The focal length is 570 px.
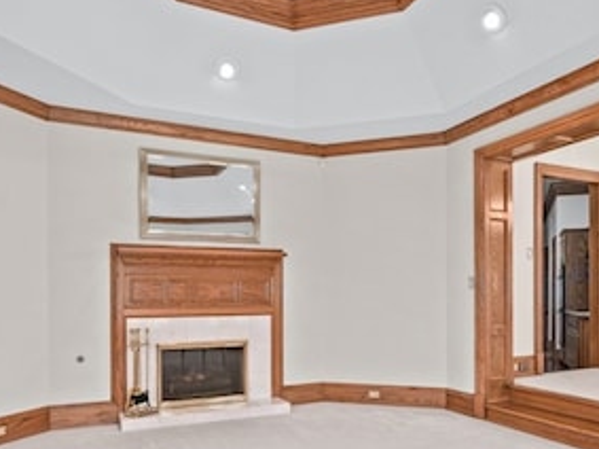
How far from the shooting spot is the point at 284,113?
5477mm

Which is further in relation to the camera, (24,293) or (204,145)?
(204,145)

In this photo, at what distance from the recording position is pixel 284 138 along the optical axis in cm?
596

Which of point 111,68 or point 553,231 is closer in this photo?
point 111,68

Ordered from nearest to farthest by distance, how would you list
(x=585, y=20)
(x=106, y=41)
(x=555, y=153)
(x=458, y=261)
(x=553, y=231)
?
(x=585, y=20), (x=106, y=41), (x=458, y=261), (x=555, y=153), (x=553, y=231)

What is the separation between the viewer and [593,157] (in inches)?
268

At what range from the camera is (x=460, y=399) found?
5.12 meters

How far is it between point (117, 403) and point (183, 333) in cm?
83

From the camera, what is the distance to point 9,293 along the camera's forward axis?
15.0ft

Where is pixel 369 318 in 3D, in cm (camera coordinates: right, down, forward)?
(74, 101, 576)

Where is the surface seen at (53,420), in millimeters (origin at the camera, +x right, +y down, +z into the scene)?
(-2055, 1678, 4774)

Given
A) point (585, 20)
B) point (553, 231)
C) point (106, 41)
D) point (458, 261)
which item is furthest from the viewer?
point (553, 231)

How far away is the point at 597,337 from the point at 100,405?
18.5 ft

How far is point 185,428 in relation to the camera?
478 cm

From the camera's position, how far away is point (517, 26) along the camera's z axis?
13.4 ft

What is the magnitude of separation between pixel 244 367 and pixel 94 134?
2.53 metres

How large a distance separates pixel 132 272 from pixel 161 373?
3.17 ft

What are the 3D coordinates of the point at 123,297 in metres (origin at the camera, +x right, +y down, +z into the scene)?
(-1.54, 0.69, 5.14)

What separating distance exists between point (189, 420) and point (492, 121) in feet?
12.4

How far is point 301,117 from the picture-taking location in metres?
5.50

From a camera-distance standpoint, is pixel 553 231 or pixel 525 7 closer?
pixel 525 7

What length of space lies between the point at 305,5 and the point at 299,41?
34 centimetres

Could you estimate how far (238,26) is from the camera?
190 inches
